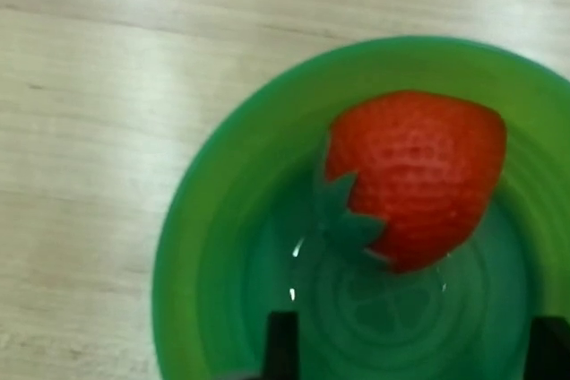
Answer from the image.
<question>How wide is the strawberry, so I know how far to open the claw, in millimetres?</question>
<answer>40 millimeters</answer>
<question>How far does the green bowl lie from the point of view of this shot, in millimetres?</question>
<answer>193 millimeters</answer>
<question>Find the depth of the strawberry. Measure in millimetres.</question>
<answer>146 millimeters</answer>
